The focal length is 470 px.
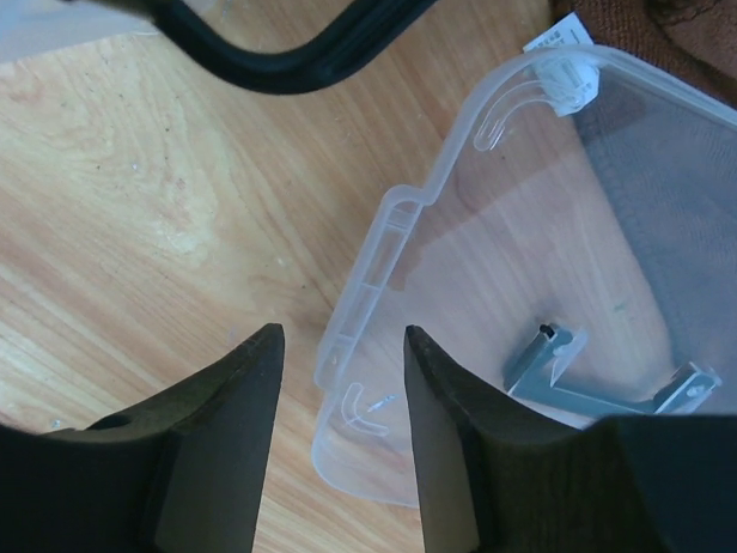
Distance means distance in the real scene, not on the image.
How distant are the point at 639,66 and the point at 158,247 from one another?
151 millimetres

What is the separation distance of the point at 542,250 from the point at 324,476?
13.6 centimetres

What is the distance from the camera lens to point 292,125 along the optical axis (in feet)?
0.443

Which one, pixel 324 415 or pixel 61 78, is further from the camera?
pixel 324 415

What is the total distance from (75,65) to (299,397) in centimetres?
13.2

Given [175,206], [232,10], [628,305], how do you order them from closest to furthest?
1. [232,10]
2. [175,206]
3. [628,305]

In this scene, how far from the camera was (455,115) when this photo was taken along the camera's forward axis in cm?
14.1

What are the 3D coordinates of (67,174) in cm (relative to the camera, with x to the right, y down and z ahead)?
(-8.6, -2.9, 13.1)

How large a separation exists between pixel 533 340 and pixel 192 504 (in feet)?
0.499

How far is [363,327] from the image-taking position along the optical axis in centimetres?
17.4

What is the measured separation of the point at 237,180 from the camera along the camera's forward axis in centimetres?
14.0

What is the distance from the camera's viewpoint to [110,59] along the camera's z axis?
0.119 m

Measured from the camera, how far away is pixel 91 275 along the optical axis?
0.147 m

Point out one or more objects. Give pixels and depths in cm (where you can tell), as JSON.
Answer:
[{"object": "brown cloth", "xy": [659, 28], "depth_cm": 12.1}, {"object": "clear lid", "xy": [558, 219]}]

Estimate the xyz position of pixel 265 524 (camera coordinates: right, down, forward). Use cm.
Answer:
(-5.0, 11.9, 22.1)

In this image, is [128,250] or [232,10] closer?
[232,10]

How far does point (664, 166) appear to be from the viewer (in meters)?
0.156

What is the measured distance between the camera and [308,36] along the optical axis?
4.90 inches
